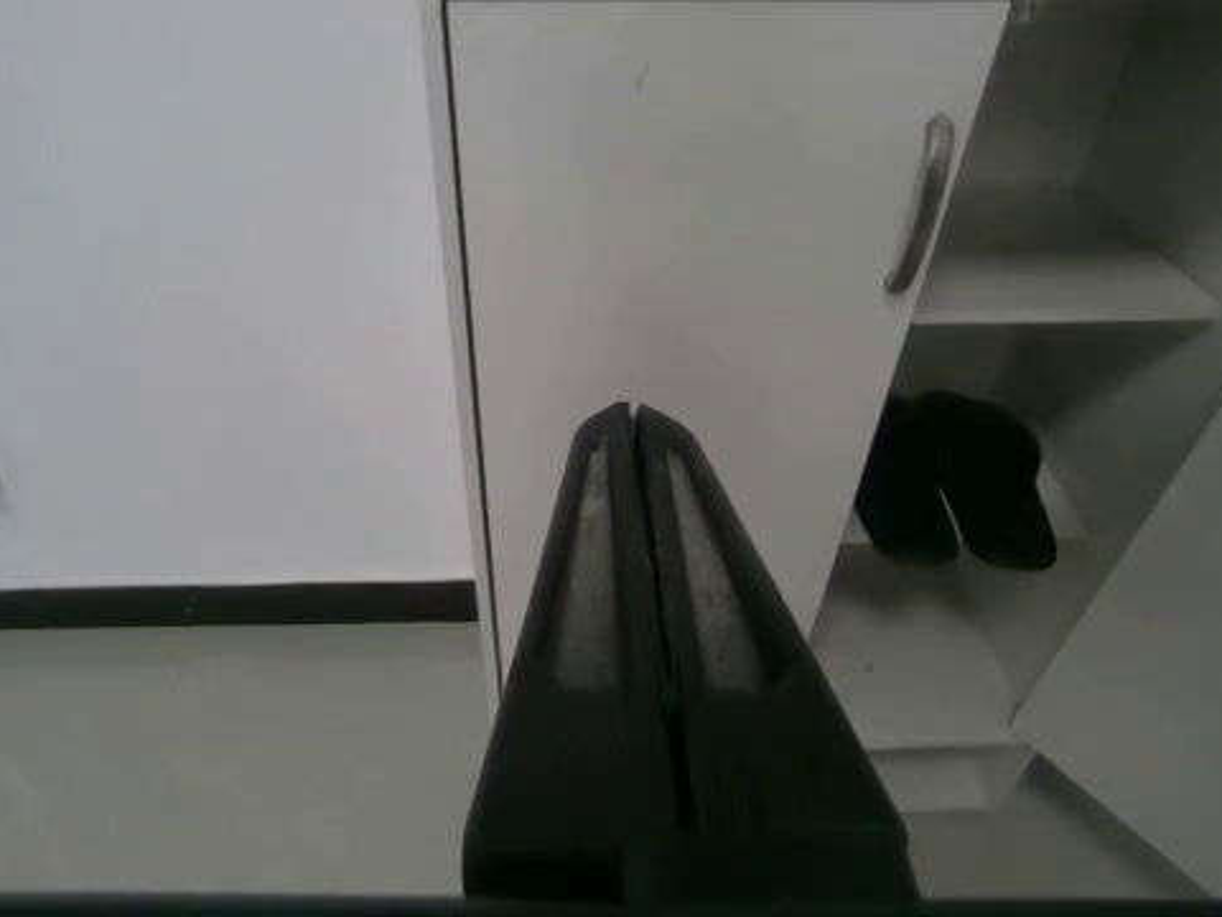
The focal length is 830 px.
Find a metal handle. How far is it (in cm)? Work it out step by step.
Location: (938, 128)
Edges: (899, 294), (947, 117)
Span in the image = √((947 − 899)² + (294 − 117)²) = 183 px
Physical span ≈ 10.2 cm
Distance from the camera = focal length × physical span / span in the image = 830 × 10.2 / 183 = 46.3 cm
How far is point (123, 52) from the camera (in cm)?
68.9
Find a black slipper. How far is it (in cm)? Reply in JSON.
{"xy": [989, 454], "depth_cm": 81.4}
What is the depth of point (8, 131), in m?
0.73
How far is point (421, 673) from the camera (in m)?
1.10
